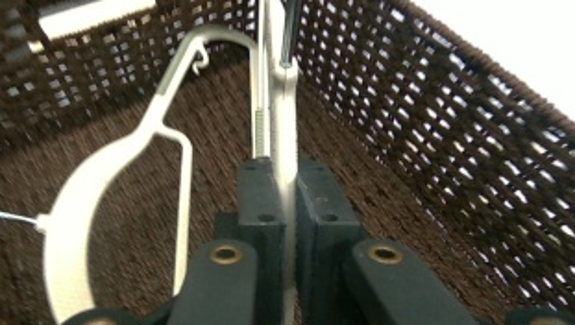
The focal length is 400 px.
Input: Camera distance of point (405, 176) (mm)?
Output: Around 294 mm.
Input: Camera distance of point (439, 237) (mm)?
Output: Around 280 mm.
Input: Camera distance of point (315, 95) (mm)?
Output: Around 338 mm.
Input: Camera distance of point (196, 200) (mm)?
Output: Around 277 mm.
